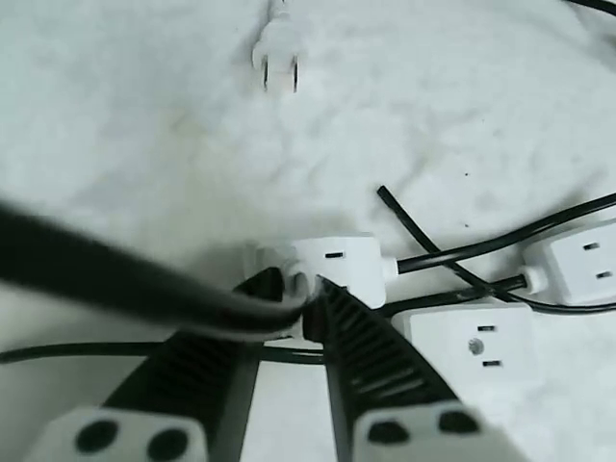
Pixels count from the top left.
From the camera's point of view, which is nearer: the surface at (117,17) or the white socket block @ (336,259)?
The white socket block @ (336,259)
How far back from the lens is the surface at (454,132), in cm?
Approximately 19.8 centimetres
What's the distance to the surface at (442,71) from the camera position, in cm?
Approximately 20.6 centimetres
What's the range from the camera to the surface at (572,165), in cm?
Approximately 20.5 centimetres
